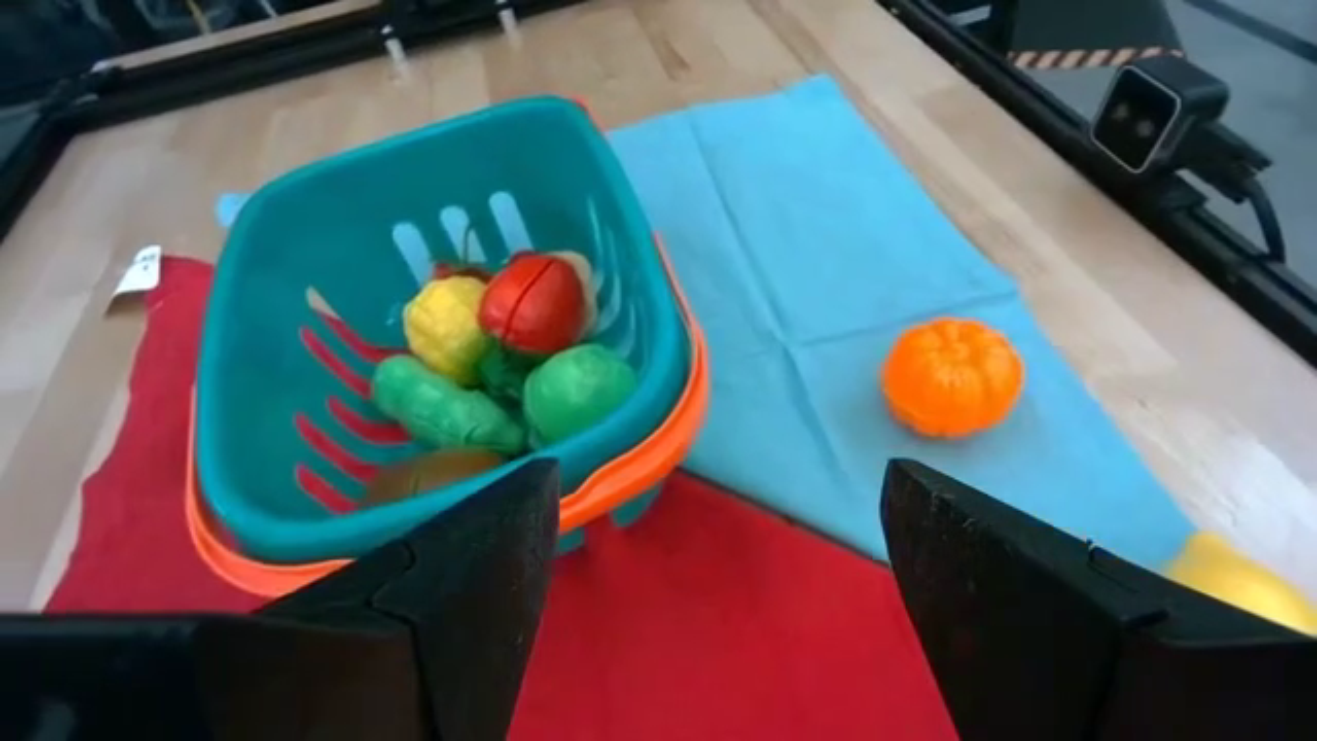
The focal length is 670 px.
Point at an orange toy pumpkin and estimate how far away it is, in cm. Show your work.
Position in the image: (953, 369)
Opposite edges: (887, 398), (1018, 355)
Span in pixels = √((1018 - 887)² + (398 - 355)²) = 138 px
True span ≈ 5.2 cm
Distance from the camera = focal length · true span / span in pixels = 670 · 5.2 / 138 = 25.2 cm
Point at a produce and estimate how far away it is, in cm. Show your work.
Position in the image: (441, 328)
Opposite edges: (445, 278), (445, 375)
Span in pixels = 375 - 278 = 97 px
True span ≈ 4.9 cm
Distance from the camera = focal length · true span / span in pixels = 670 · 4.9 / 97 = 33.8 cm
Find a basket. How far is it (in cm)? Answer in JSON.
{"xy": [496, 184], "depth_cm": 35.5}
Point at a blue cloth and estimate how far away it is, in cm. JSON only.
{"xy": [820, 256], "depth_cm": 36.3}
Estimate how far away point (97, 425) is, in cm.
36.3
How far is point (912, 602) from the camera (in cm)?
9.4
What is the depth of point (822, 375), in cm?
31.0
